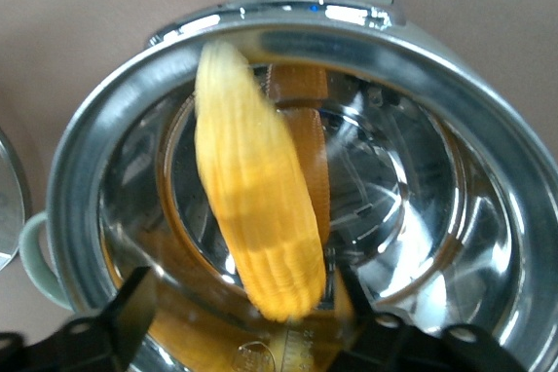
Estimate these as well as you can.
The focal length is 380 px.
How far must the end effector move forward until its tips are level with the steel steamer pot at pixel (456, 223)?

4.0 centimetres

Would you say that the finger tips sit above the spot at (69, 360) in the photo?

yes

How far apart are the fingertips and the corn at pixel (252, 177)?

4.7 centimetres

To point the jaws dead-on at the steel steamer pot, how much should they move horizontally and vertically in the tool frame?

right: 11.2 centimetres, then up: 0.9 centimetres

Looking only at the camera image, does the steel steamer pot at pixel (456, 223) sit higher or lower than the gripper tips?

higher

